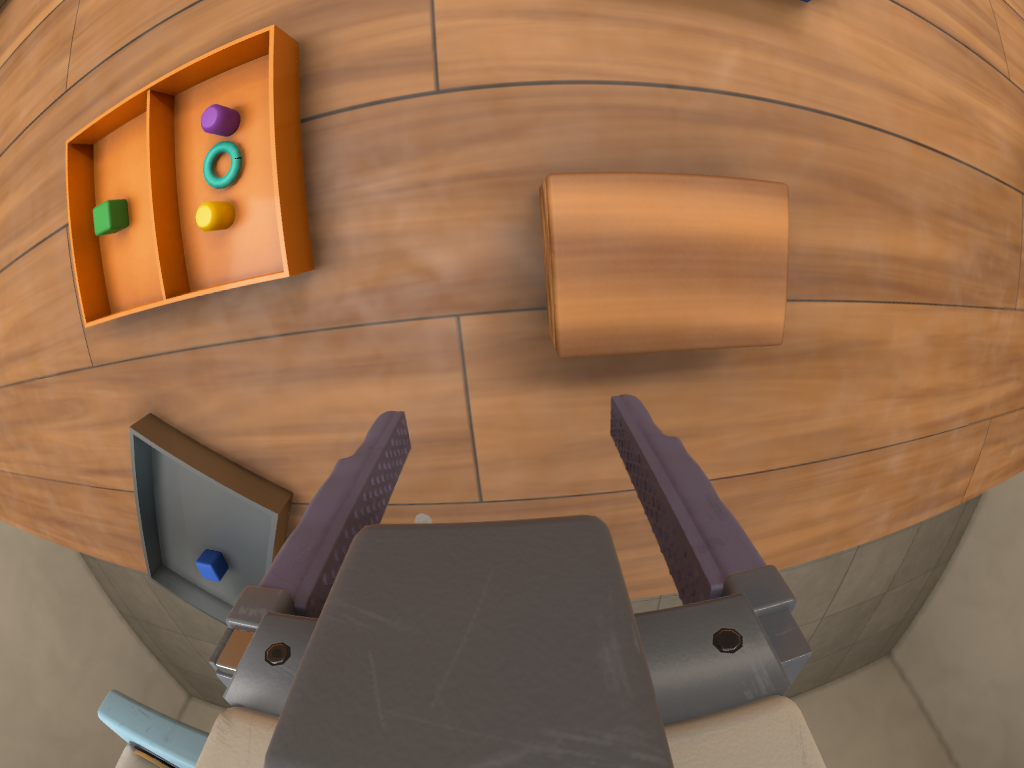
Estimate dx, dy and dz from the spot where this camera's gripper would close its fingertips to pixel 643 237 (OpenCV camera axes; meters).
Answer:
(0.063, -0.084, 0.020)

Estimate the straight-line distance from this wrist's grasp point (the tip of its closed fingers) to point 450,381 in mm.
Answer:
117

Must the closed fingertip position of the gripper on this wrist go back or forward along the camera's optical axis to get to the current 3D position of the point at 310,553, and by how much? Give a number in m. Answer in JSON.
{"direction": "back", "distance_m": 0.081}

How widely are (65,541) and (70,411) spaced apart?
311 millimetres

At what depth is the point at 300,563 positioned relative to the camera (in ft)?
0.273

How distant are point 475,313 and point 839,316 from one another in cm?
27.2

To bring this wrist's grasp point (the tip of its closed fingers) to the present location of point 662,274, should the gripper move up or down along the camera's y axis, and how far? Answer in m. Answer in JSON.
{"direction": "up", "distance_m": 0.068}

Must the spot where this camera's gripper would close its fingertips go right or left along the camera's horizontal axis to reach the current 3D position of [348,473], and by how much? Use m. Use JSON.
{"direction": "left", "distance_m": 0.048}

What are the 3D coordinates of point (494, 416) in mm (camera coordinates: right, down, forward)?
(-12, 22, 286)

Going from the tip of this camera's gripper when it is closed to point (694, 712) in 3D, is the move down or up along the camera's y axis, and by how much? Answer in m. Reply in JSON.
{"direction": "down", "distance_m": 0.026}

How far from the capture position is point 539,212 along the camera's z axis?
9.43 inches

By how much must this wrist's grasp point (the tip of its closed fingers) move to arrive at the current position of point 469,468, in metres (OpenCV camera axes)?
(-0.029, 0.045, 0.133)

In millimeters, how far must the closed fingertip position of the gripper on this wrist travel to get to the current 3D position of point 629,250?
99

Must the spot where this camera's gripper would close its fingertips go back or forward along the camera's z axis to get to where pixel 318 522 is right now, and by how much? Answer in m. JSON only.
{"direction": "back", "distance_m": 0.070}

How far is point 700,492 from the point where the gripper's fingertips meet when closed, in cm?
8.5

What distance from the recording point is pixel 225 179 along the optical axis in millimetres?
215

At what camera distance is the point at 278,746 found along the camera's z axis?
2.1cm

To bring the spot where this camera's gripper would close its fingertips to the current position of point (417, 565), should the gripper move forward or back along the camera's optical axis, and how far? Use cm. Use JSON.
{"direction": "back", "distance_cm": 12.6}

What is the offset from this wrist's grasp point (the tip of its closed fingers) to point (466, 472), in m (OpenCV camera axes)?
(-0.031, 0.048, 0.134)

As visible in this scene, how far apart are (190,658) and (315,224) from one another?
3055mm
